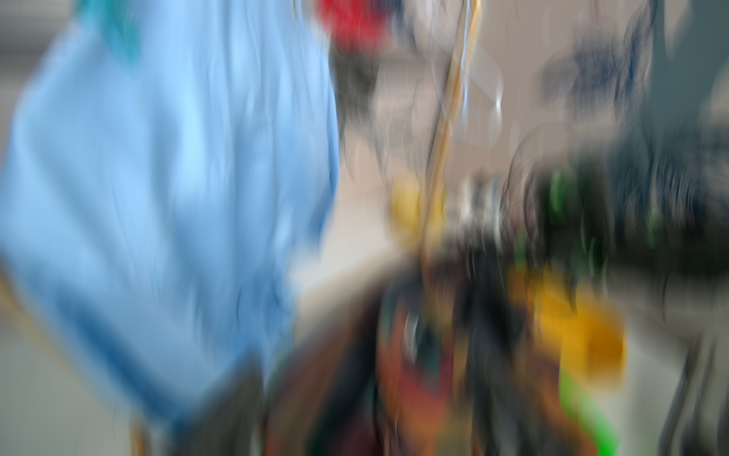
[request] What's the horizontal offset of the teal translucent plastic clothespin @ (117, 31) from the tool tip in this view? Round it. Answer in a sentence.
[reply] The lateral offset of the teal translucent plastic clothespin @ (117, 31) from the gripper fingertips is 12 cm left.
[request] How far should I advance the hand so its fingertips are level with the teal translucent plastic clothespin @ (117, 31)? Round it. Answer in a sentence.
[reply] Moving straight along its axis, the tool tip reaches the level of the teal translucent plastic clothespin @ (117, 31) after 9 cm.
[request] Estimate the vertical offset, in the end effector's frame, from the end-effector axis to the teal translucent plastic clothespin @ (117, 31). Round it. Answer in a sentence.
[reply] To line the gripper up with the teal translucent plastic clothespin @ (117, 31) in its own frame, it must move 11 cm up.
